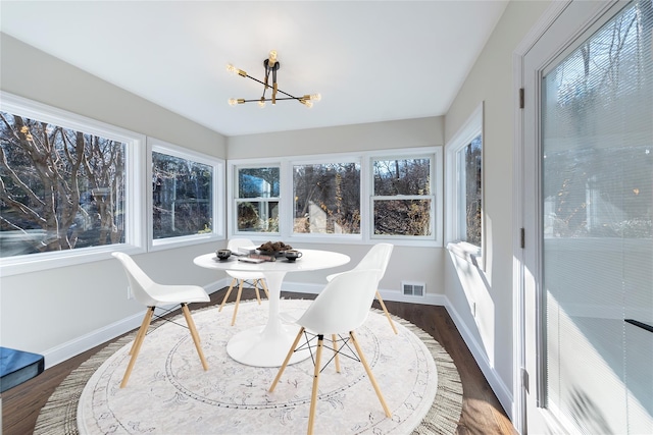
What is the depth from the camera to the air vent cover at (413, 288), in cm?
360.5
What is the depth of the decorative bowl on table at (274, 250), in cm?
221.5
